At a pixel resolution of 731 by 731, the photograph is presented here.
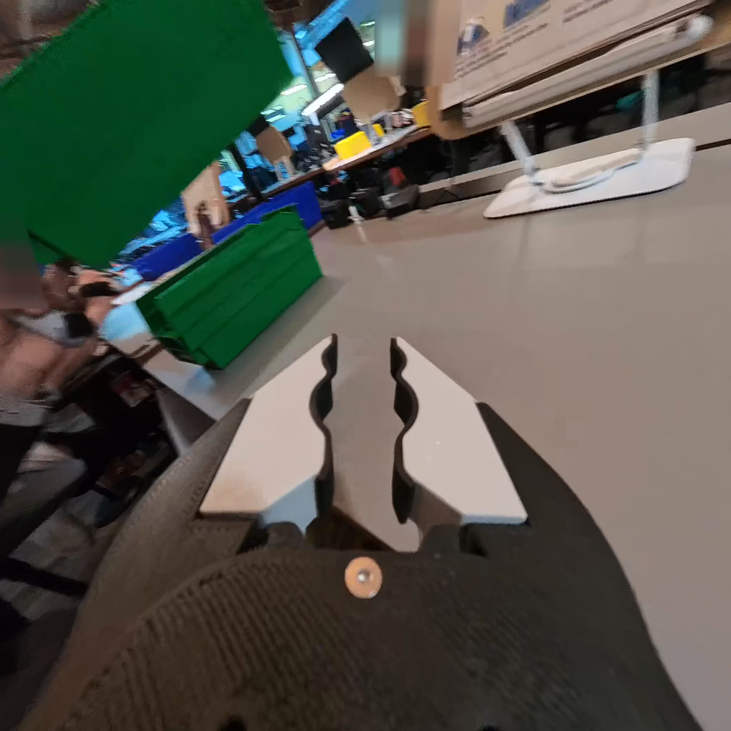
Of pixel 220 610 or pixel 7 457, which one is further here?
pixel 7 457

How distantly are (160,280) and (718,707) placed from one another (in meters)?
1.774

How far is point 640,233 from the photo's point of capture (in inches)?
12.12

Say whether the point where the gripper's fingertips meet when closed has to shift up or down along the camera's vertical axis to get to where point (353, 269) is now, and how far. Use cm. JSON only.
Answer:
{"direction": "up", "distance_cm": 15.9}

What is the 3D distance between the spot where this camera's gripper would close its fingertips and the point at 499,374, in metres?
0.147

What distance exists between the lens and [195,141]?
27.3cm

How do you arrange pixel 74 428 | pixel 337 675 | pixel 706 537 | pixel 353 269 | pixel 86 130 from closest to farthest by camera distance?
pixel 337 675 < pixel 706 537 < pixel 86 130 < pixel 353 269 < pixel 74 428

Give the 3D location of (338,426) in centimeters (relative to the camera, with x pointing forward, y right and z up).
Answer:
(27.8, -2.4, -5.6)

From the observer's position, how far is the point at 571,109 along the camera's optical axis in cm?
172.9

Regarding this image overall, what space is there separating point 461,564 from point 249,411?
6.5 centimetres

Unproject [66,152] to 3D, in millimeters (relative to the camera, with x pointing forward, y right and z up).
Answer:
(222, -217, 155)

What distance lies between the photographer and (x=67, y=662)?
45mm

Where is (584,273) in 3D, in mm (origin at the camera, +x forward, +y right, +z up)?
(299, 213, 89)

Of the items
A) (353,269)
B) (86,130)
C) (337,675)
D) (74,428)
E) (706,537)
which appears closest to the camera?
(337,675)

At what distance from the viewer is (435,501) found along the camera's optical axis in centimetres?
6.7

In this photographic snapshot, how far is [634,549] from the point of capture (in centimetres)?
14.2

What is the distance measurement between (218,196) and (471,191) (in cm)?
90.2

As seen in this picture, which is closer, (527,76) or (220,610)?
(220,610)

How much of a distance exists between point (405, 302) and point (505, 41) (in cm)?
31.0

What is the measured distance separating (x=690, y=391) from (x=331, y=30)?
2.231 meters

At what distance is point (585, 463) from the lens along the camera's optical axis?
0.177m

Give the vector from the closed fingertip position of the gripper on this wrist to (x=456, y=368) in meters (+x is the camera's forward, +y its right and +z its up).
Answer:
(0.120, 0.081, -0.017)

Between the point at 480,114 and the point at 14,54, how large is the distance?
267.67 inches

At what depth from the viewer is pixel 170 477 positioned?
7.0 centimetres

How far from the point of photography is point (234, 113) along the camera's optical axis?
284 millimetres

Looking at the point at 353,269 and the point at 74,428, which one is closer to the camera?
the point at 353,269

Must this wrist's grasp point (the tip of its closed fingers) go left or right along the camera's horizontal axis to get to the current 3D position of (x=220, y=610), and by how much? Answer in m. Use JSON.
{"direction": "left", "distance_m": 0.022}
